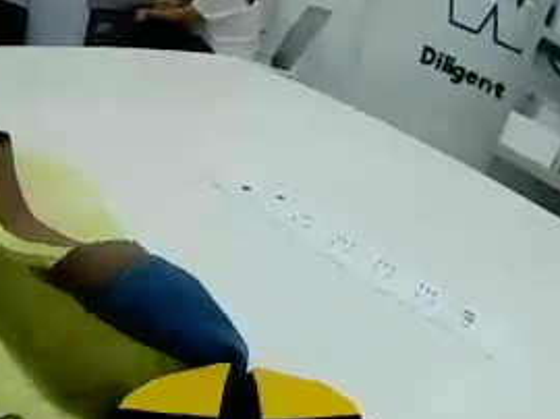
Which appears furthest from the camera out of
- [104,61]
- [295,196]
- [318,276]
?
[104,61]

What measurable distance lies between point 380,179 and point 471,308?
25.3 centimetres

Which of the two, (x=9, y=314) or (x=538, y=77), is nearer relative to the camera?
(x=9, y=314)

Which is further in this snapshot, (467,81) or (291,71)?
(467,81)

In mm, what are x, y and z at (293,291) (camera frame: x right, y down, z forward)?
(10, 56, 295)

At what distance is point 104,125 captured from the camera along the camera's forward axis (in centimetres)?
42.5

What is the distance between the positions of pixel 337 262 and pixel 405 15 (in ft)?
7.80

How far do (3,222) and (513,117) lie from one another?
75.38 inches

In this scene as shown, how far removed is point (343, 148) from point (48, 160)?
1.398ft

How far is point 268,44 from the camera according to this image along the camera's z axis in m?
2.47

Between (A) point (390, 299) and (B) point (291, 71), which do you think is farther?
(B) point (291, 71)

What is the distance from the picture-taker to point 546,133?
5.335 feet

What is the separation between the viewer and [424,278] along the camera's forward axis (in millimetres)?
373

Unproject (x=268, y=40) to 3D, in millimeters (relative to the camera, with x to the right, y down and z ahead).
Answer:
(-52, -999, 2469)

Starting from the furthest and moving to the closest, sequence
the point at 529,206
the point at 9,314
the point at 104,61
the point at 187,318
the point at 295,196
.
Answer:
the point at 529,206 → the point at 104,61 → the point at 295,196 → the point at 9,314 → the point at 187,318

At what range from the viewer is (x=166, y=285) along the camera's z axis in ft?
0.44

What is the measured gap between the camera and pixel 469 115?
2.30 m

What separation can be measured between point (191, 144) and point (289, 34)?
1.90 meters

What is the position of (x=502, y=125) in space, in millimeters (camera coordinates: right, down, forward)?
(966, -333, 1686)

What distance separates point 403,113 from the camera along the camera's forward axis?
2468 mm

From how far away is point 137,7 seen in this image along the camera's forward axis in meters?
1.96

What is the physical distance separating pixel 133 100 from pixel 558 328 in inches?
21.98

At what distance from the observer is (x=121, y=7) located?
75.08 inches
